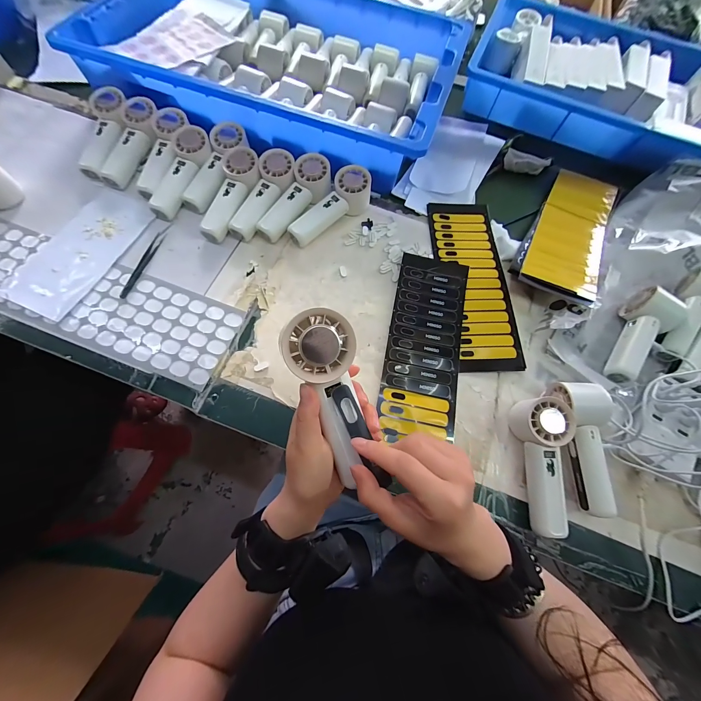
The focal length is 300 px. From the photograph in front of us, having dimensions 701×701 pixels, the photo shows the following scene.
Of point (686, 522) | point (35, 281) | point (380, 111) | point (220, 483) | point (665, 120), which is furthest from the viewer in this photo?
point (220, 483)

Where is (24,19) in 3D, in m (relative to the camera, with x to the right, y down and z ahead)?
(-0.763, -0.776, 0.708)

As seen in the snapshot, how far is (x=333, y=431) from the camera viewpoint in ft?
0.818

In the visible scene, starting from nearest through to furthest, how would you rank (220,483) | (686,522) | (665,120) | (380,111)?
(686,522) → (380,111) → (665,120) → (220,483)

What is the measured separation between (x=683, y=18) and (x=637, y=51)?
17.5 centimetres

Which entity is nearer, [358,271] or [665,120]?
[358,271]

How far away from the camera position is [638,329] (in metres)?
0.445

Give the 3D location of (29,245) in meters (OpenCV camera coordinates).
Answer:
(-0.509, -0.167, 0.479)

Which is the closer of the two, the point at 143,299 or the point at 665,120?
the point at 143,299

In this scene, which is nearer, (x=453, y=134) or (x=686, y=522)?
(x=686, y=522)

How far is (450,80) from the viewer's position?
564 millimetres

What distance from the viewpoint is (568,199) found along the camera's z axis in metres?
0.584

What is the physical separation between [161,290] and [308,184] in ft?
0.938

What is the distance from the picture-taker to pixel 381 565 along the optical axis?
38.0 centimetres

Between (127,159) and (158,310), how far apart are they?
0.304 m

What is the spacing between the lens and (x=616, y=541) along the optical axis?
38.1 centimetres

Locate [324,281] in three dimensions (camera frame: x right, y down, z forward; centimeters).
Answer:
(-4.1, -10.8, 47.5)

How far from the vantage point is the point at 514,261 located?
0.487 meters

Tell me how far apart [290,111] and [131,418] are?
0.920m

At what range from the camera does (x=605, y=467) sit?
37.3 centimetres

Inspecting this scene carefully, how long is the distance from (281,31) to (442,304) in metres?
0.782

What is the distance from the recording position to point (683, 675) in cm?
113.8

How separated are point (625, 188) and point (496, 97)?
0.334 meters
